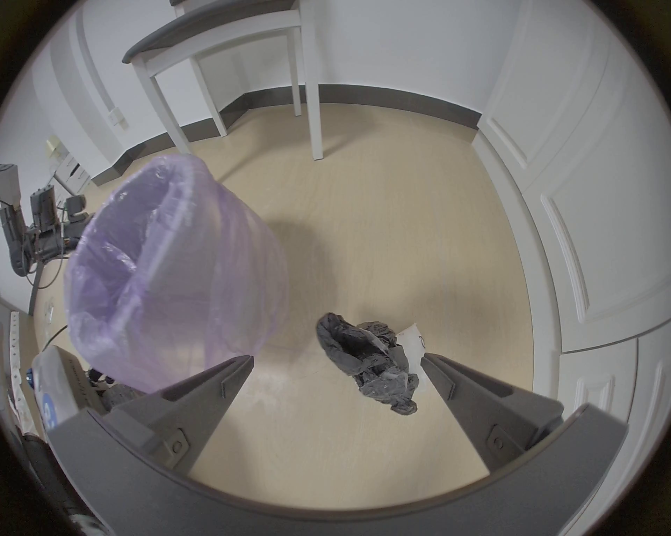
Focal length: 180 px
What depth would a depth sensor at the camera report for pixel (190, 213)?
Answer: Roughly 10.8 centimeters.
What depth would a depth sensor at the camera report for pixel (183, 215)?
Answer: Roughly 10.4 centimeters.
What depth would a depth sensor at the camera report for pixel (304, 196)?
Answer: Roughly 41.8 centimeters.
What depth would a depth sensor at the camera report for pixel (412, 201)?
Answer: Roughly 40.8 centimeters.
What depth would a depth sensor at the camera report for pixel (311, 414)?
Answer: Roughly 24.6 centimeters.
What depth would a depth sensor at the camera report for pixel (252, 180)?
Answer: Roughly 45.1 centimeters.
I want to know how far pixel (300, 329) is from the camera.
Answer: Roughly 30.2 centimeters.
